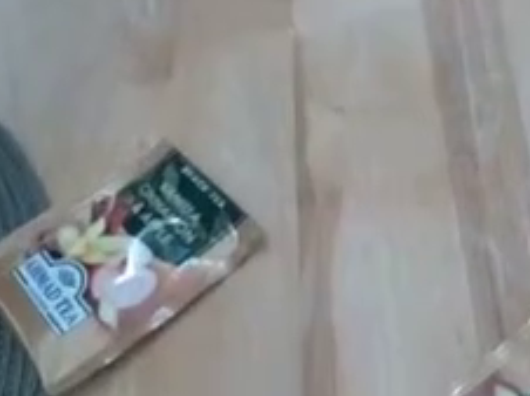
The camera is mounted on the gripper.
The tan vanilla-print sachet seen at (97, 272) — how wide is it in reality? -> 7.3 cm.
